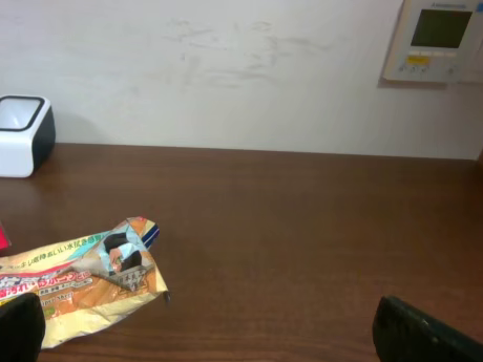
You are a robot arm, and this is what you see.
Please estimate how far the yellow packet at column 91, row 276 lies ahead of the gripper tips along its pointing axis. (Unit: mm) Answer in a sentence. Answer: The remaining forward travel before the fingers are even with the yellow packet at column 91, row 276 is 140 mm.
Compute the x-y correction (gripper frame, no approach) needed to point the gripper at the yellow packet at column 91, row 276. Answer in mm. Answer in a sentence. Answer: In the gripper frame, pointing the fingers straight at the yellow packet at column 91, row 276 calls for a shift of 91 mm to the left and 102 mm down.
